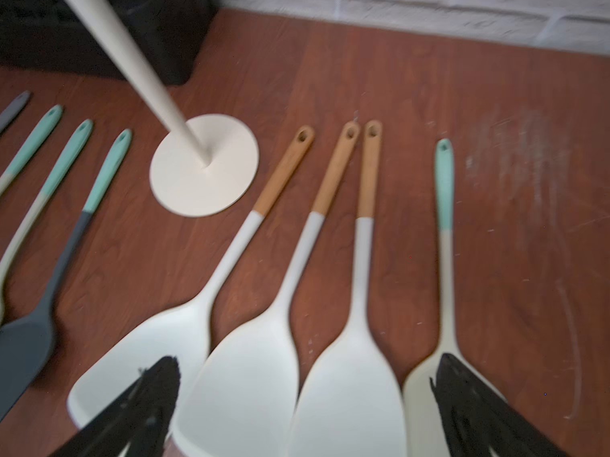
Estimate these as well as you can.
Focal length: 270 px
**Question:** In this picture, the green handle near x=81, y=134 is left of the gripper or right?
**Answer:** Left

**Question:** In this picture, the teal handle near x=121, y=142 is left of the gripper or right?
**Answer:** Left

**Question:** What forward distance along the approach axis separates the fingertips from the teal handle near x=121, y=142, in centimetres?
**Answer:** 29.3 centimetres

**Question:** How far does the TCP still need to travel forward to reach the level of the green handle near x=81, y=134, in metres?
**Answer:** 0.307 metres

